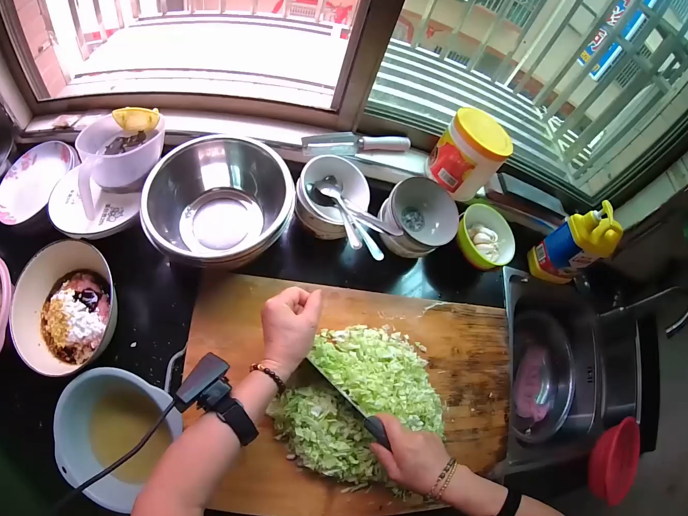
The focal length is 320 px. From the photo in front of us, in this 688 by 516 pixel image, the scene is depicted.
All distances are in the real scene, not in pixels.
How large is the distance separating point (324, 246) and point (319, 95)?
33.1 centimetres

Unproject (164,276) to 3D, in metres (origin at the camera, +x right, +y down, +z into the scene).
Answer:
(-0.281, 0.026, 0.440)

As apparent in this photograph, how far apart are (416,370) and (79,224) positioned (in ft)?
1.841

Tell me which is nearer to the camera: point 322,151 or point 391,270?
point 322,151

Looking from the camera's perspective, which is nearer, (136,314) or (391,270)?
(136,314)

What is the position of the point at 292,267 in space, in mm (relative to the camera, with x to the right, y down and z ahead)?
(-96, 17, 586)

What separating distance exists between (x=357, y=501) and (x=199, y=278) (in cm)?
41.0

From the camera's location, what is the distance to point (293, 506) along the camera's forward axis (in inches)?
13.09

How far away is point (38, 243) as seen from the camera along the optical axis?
334 millimetres

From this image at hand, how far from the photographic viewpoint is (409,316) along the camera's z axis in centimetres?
49.6

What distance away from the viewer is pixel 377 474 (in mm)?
365

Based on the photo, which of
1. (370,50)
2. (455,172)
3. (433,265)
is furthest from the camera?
(433,265)

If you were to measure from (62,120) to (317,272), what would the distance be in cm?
63.4

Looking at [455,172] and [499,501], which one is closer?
[499,501]

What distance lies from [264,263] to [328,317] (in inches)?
7.25

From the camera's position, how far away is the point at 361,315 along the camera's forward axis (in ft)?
1.561

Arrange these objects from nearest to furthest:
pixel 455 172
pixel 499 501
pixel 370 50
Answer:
pixel 499 501 → pixel 370 50 → pixel 455 172

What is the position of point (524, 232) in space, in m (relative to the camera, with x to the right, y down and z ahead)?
(0.474, -0.074, 0.732)

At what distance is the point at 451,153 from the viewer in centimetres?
47.4

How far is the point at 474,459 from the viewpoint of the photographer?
0.422 metres

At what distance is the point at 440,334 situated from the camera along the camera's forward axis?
49.8cm

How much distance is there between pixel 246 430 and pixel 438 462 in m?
0.222

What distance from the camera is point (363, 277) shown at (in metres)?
0.614
